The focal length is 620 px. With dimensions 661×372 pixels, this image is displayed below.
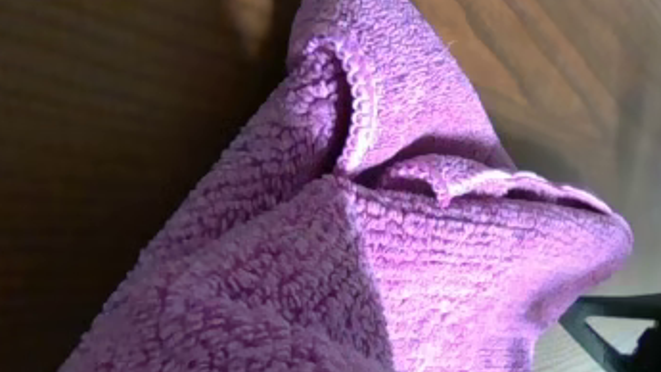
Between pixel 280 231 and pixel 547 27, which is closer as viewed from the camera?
pixel 280 231

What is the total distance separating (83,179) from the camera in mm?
121

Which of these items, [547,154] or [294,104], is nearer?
[294,104]

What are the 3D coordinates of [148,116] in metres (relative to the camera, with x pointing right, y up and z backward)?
(-0.035, 0.013, -0.128)

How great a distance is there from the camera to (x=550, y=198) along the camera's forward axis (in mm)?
210

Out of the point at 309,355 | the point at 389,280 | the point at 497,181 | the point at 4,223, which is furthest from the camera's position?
the point at 497,181

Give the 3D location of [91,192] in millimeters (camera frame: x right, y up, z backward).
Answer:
(-45, -1, -123)

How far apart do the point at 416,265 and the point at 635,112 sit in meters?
0.285

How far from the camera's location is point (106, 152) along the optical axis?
124 mm

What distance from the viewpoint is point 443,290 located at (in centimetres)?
16.5

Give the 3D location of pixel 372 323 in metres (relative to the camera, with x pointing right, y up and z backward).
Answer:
(0.008, -0.024, -0.109)

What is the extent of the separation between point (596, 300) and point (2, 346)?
269mm

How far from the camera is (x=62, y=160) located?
0.118 meters

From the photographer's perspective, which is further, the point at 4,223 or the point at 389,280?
the point at 389,280

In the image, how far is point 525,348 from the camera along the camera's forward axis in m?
0.295

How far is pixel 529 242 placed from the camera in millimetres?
187

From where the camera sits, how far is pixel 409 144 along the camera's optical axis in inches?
5.78

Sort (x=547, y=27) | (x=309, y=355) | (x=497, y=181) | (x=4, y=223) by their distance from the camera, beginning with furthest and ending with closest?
(x=547, y=27) → (x=497, y=181) → (x=4, y=223) → (x=309, y=355)

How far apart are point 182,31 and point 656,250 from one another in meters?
0.510

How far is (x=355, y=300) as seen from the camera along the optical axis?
0.360ft

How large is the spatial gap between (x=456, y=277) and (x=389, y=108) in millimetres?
56

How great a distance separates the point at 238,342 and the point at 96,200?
0.168ft
